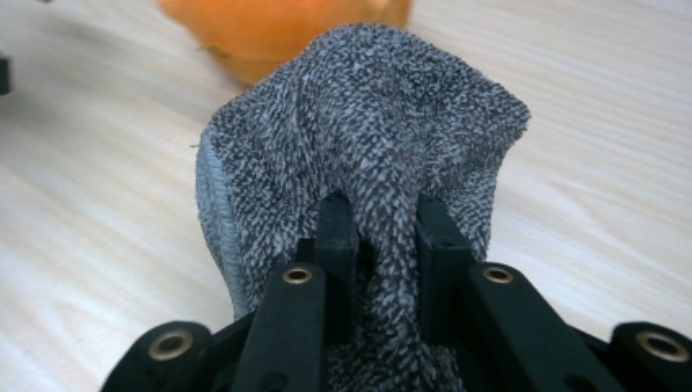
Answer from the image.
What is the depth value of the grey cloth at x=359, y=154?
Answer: 3.6 inches
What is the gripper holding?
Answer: A fuzzy grey cloth
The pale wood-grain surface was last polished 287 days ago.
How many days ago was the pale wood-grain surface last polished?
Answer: It was last polished 287 days ago.
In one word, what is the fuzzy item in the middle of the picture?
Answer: Cloth
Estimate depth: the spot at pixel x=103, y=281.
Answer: 7.1 inches
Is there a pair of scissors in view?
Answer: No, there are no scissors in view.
